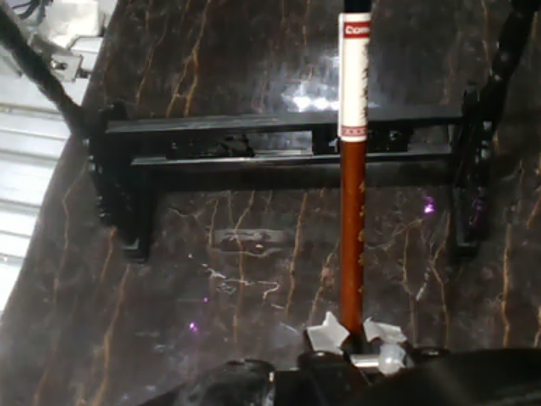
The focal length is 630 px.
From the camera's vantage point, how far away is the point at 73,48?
57.9cm

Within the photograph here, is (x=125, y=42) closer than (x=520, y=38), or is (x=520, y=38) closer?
(x=520, y=38)

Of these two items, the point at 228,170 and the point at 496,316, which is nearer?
the point at 496,316

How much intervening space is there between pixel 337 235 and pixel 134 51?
0.253m

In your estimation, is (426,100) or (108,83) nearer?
(426,100)

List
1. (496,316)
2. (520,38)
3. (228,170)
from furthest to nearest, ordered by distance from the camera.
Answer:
(228,170), (496,316), (520,38)

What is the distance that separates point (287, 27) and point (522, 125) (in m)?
0.209

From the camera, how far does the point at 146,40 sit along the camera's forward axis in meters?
0.571

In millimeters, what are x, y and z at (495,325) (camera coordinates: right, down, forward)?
(153, 83, 442)

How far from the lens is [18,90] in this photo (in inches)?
22.52

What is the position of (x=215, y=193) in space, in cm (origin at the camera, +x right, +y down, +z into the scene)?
(-4.4, -0.8, 50.6)

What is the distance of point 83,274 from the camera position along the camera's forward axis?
49.5 cm

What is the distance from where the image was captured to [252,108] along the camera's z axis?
0.530 metres

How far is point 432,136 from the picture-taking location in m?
0.429

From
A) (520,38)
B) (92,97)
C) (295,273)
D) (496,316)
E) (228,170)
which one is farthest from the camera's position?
(92,97)

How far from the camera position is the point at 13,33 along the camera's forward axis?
304mm

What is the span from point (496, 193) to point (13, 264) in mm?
379

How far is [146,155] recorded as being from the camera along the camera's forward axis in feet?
1.428

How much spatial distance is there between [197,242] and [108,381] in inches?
4.76

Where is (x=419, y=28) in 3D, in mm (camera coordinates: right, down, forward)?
(124, -146, 539)

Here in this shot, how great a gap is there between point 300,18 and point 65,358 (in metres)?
0.342

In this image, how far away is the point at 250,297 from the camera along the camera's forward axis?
0.471 metres

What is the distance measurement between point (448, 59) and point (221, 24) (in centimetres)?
19.8
